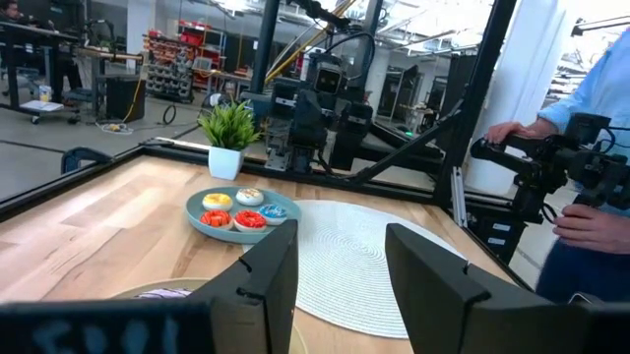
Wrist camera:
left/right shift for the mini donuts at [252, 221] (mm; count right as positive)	-95
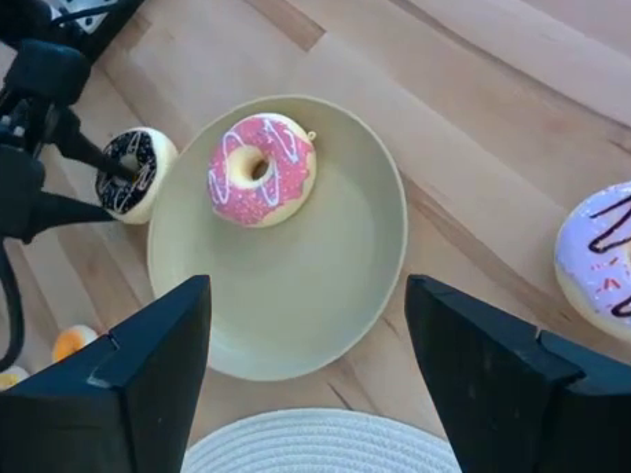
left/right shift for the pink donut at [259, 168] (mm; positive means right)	-23
